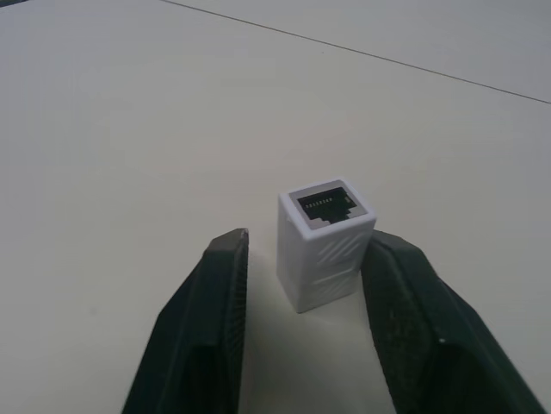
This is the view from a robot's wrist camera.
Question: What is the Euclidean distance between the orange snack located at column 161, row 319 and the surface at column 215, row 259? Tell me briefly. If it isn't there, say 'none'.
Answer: none

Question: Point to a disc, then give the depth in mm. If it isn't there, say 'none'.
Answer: none

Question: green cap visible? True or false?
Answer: false

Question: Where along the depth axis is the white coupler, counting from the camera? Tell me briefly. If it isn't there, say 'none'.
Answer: Roughly 81 mm.

